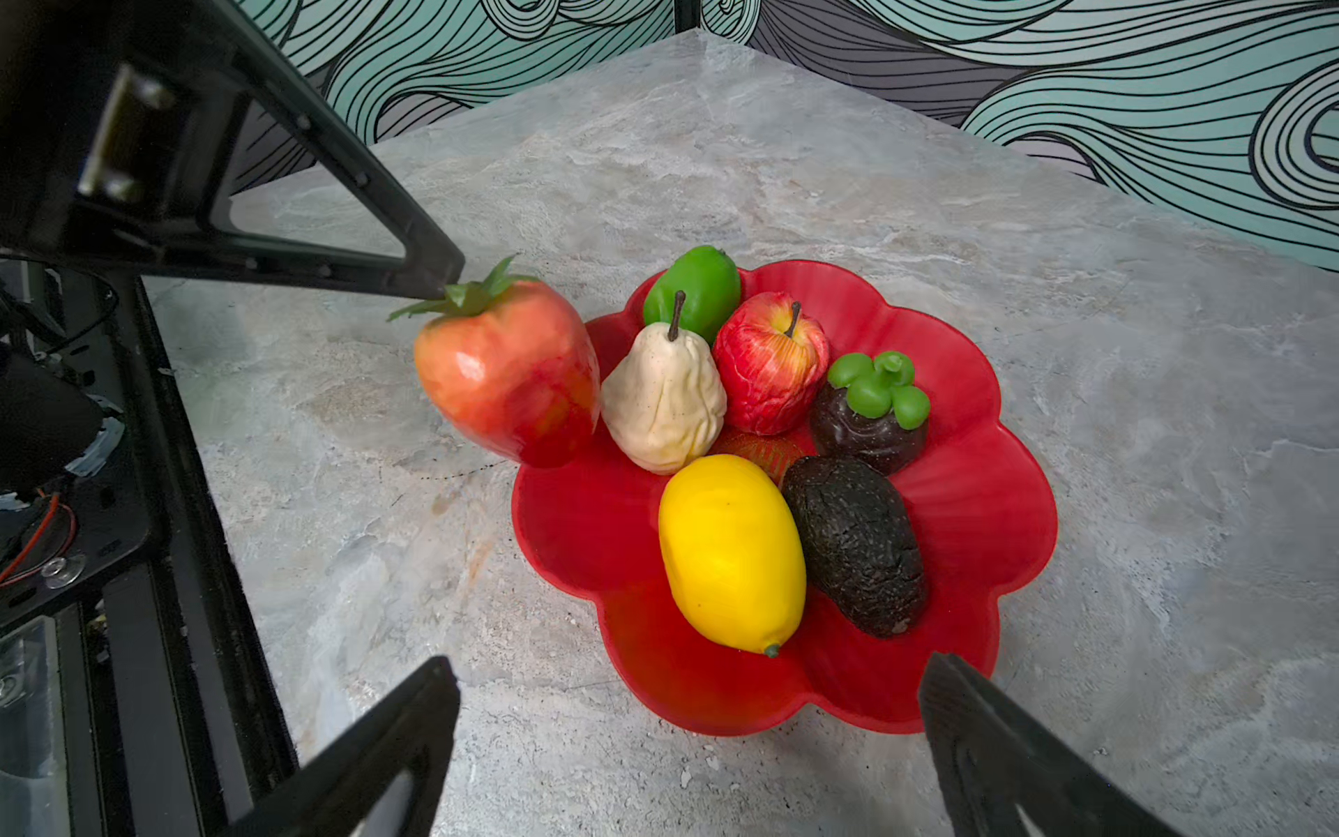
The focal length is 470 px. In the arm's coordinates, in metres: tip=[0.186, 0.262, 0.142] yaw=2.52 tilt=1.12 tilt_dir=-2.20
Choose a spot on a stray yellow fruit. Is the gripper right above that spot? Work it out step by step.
Stray yellow fruit: at (732, 553)
Spot straight below the gripper: (683, 731)
Gap right in the picture: about 0.020 m
Gap up in the picture: about 0.055 m
Picture right, in the arm's axes = (cos(yaw), sin(yaw)) = (cos(2.52), sin(2.52)) = (-0.813, 0.582)
Picture up, in the arm's axes = (-sin(yaw), cos(yaw)) = (-0.582, -0.813)
Move = gap right * picture right + gap up * picture up = 0.020 * (-0.813, 0.582) + 0.055 * (-0.582, -0.813) = (-0.048, -0.033) m
New position = tip + move = (0.186, 0.262) + (-0.048, -0.033) = (0.138, 0.229) m
Length of the move = sqrt((-0.048)^2 + (-0.033)^2) = 0.058 m
Lined up (within 0.02 m)? 0.058 >= 0.02, so no
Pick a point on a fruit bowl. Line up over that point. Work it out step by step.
Fruit bowl: at (973, 489)
Spot straight below the gripper: (683, 731)
Gap right in the picture: about 0.146 m
Gap up in the picture: about 0.096 m
Picture right, in the arm's axes = (cos(yaw), sin(yaw)) = (cos(2.52), sin(2.52)) = (-0.813, 0.582)
Picture up, in the arm's axes = (-sin(yaw), cos(yaw)) = (-0.582, -0.813)
Move = gap right * picture right + gap up * picture up = 0.146 * (-0.813, 0.582) + 0.096 * (-0.582, -0.813) = (-0.175, 0.007) m
New position = tip + move = (0.186, 0.262) + (-0.175, 0.007) = (0.011, 0.269) m
Length of the move = sqrt((-0.175)^2 + 0.007^2) = 0.175 m
Already lined up (within 0.02 m)? 0.175 >= 0.02, so no
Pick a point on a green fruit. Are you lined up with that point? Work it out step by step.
Green fruit: at (704, 274)
Spot straight below the gripper: (683, 731)
Gap right in the picture: about 0.013 m
Gap up in the picture: about 0.199 m
Picture right, in the arm's axes = (cos(yaw), sin(yaw)) = (cos(2.52), sin(2.52)) = (-0.813, 0.582)
Picture up, in the arm's axes = (-sin(yaw), cos(yaw)) = (-0.582, -0.813)
Move = gap right * picture right + gap up * picture up = 0.013 * (-0.813, 0.582) + 0.199 * (-0.582, -0.813) = (-0.126, -0.154) m
New position = tip + move = (0.186, 0.262) + (-0.126, -0.154) = (0.060, 0.108) m
Length of the move = sqrt((-0.126)^2 + (-0.154)^2) = 0.199 m
Lined up (within 0.02 m)? 0.199 >= 0.02, so no
